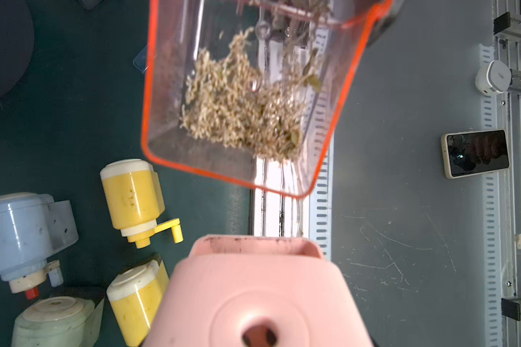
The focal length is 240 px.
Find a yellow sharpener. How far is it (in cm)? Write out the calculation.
Position in the image: (130, 183)
Opposite edges: (130, 159), (149, 237)
Apparent size = sqrt((149 - 130)^2 + (237 - 159)^2) = 80 px
Physical size: about 7.9 cm
Distance = focal length * physical size / apparent size = 240 * 7.9 / 80 = 23.7 cm
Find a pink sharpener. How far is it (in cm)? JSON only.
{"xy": [257, 332], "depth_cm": 6.0}
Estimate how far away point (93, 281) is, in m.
0.300
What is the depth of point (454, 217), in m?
0.445
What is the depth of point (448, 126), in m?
0.452
